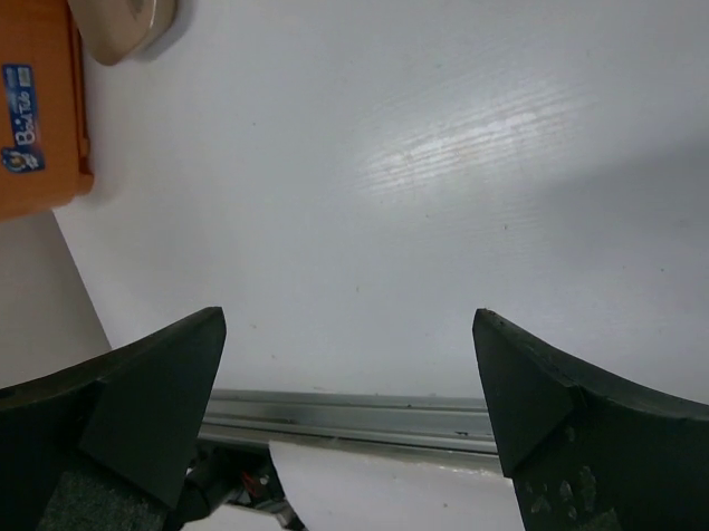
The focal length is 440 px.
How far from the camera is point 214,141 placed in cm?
44.0

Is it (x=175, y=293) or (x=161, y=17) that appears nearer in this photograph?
(x=161, y=17)

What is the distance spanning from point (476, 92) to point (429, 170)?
6.2 cm

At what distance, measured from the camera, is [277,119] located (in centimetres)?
38.7

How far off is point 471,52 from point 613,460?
273mm

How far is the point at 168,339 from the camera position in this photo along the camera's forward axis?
0.110 m

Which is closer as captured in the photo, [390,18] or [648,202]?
[648,202]

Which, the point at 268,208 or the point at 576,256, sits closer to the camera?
the point at 576,256

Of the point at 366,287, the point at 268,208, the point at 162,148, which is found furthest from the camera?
the point at 162,148

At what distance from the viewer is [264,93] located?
0.386 metres

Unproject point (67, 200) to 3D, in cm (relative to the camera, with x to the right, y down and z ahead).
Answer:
(-38.2, -8.7, 58.5)

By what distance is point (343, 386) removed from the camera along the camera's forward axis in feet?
1.468

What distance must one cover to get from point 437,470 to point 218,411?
34.2cm

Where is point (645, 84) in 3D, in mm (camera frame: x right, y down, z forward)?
(159, -99, 232)

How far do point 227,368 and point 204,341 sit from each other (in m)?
0.457

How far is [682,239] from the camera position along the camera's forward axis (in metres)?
0.244

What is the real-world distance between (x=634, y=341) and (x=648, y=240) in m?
0.068

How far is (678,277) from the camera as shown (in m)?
0.251

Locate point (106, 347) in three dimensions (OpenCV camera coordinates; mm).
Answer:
(-441, 146, 784)

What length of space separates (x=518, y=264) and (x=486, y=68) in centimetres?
13.3

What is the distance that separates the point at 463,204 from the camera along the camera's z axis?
314mm

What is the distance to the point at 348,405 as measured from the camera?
45.3cm

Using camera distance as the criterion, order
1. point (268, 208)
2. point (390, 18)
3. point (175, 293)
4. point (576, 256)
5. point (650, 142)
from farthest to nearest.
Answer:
point (175, 293) > point (268, 208) > point (390, 18) > point (576, 256) > point (650, 142)
